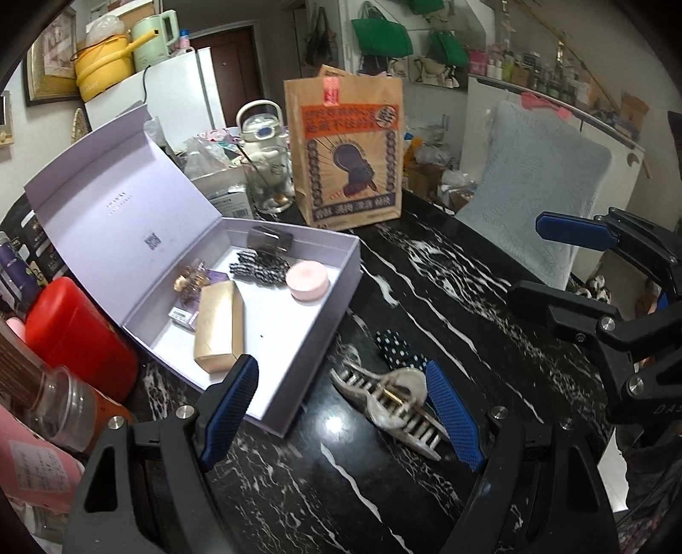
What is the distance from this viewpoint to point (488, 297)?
0.30 meters

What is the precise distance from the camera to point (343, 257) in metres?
0.33

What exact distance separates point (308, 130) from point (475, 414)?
32.6 centimetres

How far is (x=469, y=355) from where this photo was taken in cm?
24.8

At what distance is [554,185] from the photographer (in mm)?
554

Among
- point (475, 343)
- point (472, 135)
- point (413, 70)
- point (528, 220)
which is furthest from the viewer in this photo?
point (413, 70)

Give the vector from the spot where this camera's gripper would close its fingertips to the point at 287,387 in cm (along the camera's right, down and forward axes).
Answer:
(-4.2, 4.6, 6.8)

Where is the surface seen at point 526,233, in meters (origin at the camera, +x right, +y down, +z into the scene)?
(0.596, -0.176, 0.669)

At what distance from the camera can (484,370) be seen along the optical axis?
23.4cm

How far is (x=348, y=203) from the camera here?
0.37 metres

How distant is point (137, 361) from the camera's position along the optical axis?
0.25 meters

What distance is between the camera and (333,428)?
0.21 metres

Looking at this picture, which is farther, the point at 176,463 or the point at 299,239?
the point at 299,239

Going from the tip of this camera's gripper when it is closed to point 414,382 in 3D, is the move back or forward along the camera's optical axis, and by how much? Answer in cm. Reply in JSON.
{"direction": "forward", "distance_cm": 4.8}

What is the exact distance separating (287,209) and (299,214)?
3.4 cm

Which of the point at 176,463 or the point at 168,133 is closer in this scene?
the point at 176,463

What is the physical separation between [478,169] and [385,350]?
66.86 inches

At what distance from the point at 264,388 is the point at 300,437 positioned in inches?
2.38

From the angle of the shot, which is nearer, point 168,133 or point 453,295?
point 453,295

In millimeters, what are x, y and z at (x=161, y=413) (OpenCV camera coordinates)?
(-200, 141, 218)

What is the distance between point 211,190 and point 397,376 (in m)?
0.41

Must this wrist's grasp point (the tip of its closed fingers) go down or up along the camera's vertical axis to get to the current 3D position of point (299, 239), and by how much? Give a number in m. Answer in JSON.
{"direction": "up", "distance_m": 0.099}

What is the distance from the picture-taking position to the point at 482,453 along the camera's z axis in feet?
0.19

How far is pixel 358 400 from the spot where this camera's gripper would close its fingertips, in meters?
0.10

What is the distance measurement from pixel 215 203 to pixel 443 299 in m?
0.38

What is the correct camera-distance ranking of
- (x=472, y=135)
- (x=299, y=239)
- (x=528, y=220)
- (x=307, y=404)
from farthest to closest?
1. (x=472, y=135)
2. (x=528, y=220)
3. (x=299, y=239)
4. (x=307, y=404)

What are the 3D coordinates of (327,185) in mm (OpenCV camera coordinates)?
(-18, -142, 343)
